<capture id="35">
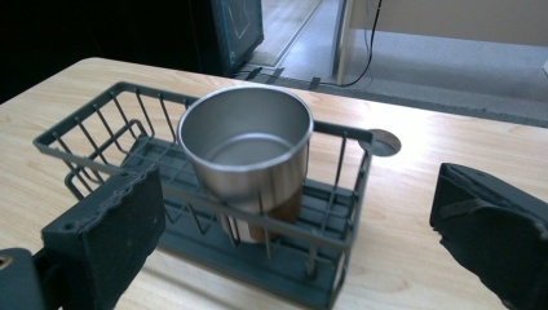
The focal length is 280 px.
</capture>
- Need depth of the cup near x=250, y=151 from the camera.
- 0.207 m
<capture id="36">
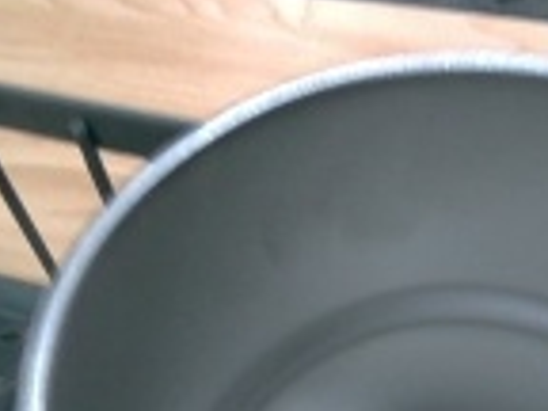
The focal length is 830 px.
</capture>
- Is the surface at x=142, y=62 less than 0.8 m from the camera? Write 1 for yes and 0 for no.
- 1
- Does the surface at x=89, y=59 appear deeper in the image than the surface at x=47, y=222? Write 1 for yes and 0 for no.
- 1
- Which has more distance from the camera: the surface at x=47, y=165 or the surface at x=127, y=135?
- The surface at x=47, y=165
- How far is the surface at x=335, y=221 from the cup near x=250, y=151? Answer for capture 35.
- 0.088 m
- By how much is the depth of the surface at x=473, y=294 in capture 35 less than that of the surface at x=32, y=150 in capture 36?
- 0.105 m
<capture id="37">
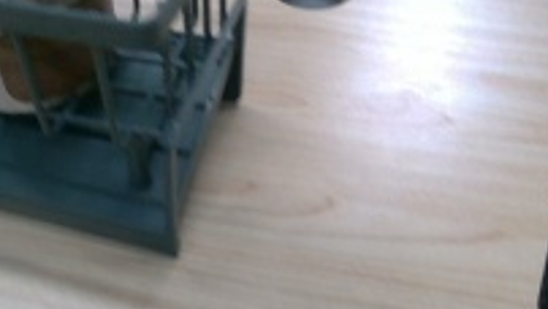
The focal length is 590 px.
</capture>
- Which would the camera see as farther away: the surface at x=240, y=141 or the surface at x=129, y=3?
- The surface at x=129, y=3
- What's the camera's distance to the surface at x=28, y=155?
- 0.229 m
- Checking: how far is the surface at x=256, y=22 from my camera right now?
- 0.334 m
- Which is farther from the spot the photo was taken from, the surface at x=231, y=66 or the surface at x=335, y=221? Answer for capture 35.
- The surface at x=231, y=66
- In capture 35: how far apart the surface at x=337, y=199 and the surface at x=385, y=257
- 0.065 m
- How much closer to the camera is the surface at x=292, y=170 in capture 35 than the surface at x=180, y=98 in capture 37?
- 0.082 m
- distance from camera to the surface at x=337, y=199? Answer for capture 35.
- 0.233 m
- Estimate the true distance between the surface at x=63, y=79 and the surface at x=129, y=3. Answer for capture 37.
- 0.159 m
